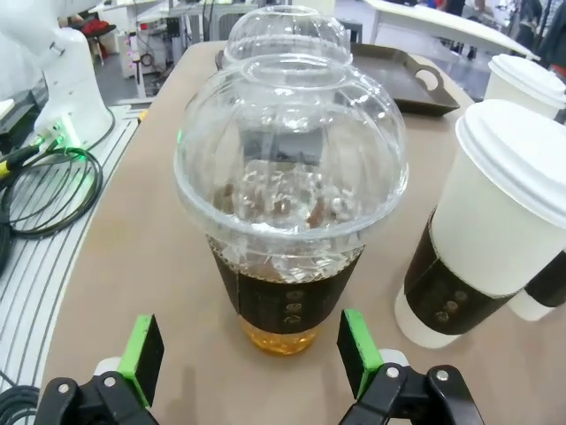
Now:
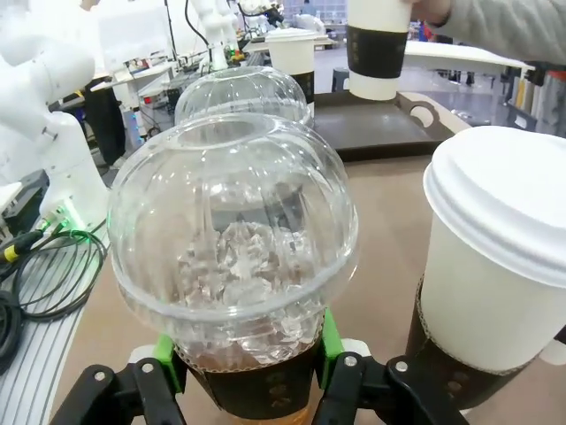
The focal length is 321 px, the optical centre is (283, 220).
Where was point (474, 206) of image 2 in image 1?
[498, 152]
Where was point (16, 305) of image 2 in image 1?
[5, 221]
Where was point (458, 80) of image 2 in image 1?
[460, 52]
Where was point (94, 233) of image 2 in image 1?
[90, 151]
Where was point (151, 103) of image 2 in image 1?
[147, 29]
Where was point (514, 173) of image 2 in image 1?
[526, 137]
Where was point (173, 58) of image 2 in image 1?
out of view
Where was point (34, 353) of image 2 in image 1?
[23, 271]
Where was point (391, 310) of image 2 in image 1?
[389, 244]
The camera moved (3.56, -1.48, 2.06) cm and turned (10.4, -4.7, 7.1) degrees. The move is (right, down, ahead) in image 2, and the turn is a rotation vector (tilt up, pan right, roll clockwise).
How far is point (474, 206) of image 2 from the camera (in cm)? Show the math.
Same point in image 1: (498, 152)
Lens distortion: too large to triangulate
Depth ≈ 8.2 cm
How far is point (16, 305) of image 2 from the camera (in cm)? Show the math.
Same point in image 1: (5, 221)
Lens distortion: too large to triangulate
Depth ≈ 42.6 cm
